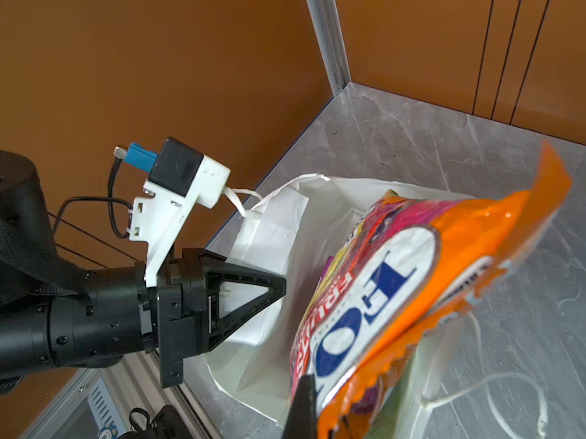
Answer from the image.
Question: In terms of distance to the camera, which is greater: the point at (410, 254) or the point at (250, 121)?
Answer: The point at (250, 121) is deeper.

Question: Which is farther away in this picture, the point at (306, 143) or the point at (418, 166)?
Answer: My answer is the point at (306, 143).

Question: depth from camera for the point at (38, 46)
Answer: Depth: 15.5 inches.

Question: Find the distance between the point at (261, 52) and the camera.
Answer: About 23.7 inches.

